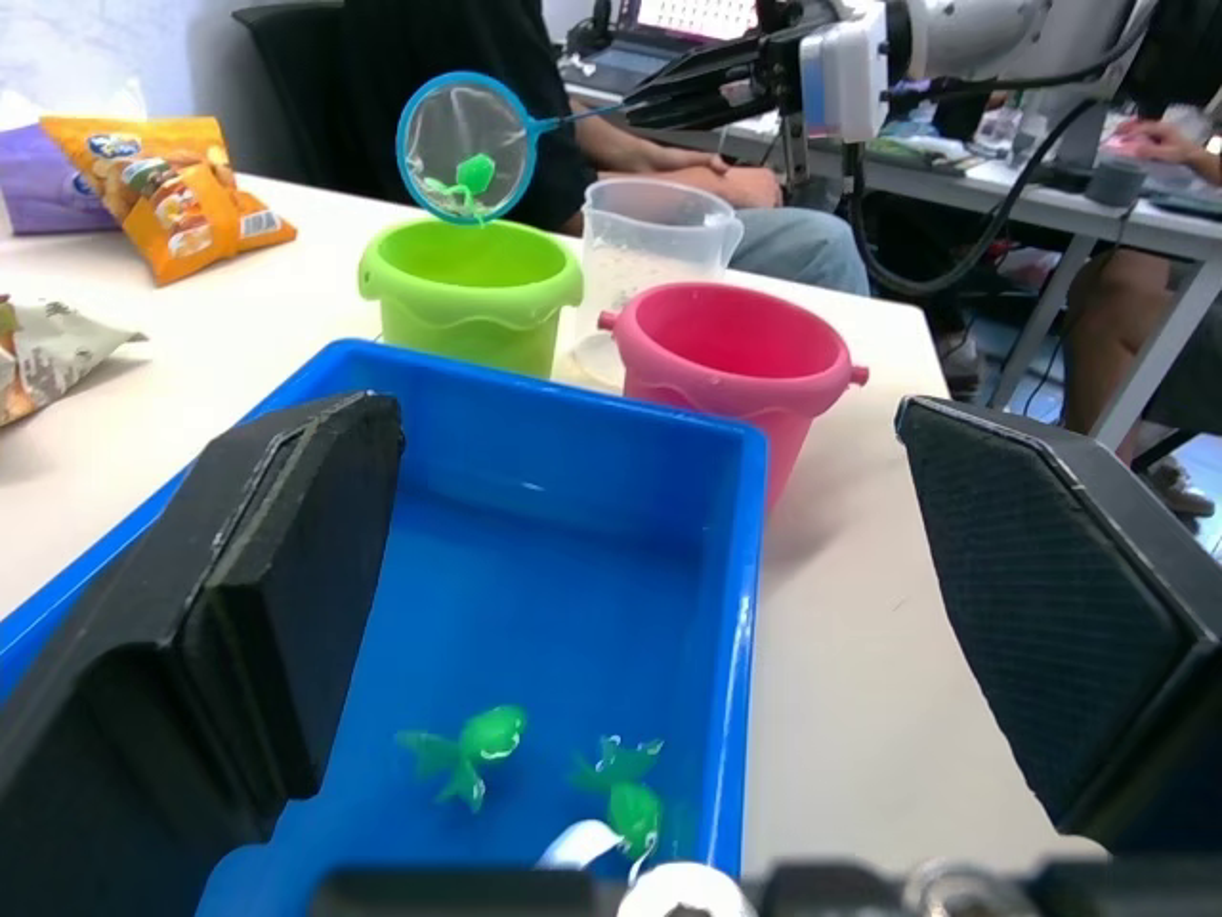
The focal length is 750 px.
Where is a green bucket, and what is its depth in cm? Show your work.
Position in the image: (472, 295)
Opposite edges: (360, 262), (560, 308)
Apparent size = √((560 − 360)² + (308 − 262)²) = 205 px
Real size ≈ 10.0 cm
Distance from the camera = focal length × real size / apparent size = 750 × 10.0 / 205 = 36.6 cm
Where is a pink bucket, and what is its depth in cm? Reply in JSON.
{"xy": [715, 348], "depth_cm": 40.8}
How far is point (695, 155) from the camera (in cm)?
105.2
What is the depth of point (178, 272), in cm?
53.0
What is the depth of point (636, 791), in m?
0.222
